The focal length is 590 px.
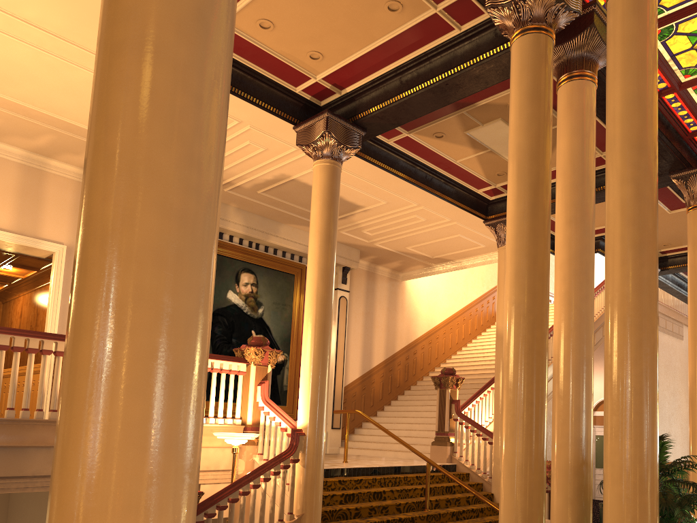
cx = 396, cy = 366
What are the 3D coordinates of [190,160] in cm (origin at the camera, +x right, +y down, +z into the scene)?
(-53, -53, 152)

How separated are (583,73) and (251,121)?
188 inches

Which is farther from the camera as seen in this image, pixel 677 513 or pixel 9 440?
pixel 9 440

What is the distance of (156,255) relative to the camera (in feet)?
4.75

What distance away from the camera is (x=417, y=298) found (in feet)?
54.1

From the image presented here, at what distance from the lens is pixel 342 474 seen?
28.6 feet

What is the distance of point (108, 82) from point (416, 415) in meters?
12.9

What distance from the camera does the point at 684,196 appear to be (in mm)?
8534

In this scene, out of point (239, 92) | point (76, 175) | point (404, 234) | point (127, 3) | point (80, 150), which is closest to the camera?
point (127, 3)

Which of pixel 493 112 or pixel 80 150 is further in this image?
pixel 80 150

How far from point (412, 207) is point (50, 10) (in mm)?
6459

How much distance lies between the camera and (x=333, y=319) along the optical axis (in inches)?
544

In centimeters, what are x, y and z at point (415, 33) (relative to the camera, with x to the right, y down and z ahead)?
(16, -347, 616)

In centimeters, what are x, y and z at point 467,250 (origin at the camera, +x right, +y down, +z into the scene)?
(165, -270, 1368)

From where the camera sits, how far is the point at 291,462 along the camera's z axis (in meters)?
6.85

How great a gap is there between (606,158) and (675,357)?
18.8 meters

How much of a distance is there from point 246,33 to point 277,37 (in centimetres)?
32

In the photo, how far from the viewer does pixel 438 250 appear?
13891 millimetres

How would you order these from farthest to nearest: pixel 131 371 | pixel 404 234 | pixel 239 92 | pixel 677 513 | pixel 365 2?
pixel 404 234
pixel 239 92
pixel 365 2
pixel 677 513
pixel 131 371

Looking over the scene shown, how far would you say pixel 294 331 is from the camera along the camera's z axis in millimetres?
12907

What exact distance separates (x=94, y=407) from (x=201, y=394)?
0.85 feet

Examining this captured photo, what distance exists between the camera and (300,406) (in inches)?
278

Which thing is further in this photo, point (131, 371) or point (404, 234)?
point (404, 234)
